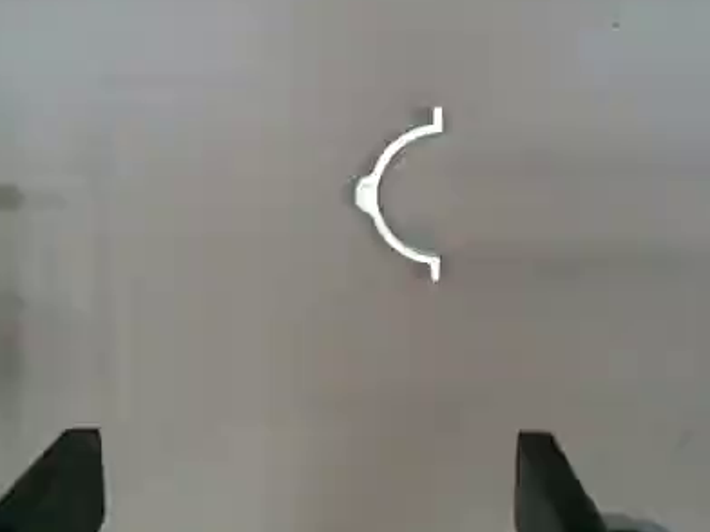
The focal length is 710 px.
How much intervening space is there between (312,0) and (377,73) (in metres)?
0.083

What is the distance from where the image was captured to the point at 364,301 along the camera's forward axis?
651mm

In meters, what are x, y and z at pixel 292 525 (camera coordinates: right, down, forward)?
(-0.061, 0.253, 0.704)

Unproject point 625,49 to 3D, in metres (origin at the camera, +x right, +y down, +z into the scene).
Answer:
(0.237, -0.190, 0.602)

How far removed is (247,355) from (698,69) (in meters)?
0.481

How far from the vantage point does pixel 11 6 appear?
0.580 m

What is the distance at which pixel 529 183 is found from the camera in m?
0.629

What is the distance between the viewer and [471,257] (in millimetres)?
644

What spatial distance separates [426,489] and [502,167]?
0.320 m

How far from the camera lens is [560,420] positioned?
68.5 cm

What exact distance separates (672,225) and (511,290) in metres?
0.159

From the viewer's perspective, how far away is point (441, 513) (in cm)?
70.5

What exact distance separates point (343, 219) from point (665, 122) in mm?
301

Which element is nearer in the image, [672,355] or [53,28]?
[53,28]

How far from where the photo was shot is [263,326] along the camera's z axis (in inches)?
25.77

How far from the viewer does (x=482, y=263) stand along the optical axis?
0.646 meters

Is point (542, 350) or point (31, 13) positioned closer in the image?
point (31, 13)

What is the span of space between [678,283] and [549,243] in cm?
12.9

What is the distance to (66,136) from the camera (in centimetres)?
60.8

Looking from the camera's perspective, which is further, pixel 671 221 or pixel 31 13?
pixel 671 221

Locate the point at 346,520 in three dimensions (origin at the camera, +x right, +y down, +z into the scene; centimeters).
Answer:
(-0.8, 24.7, 70.4)
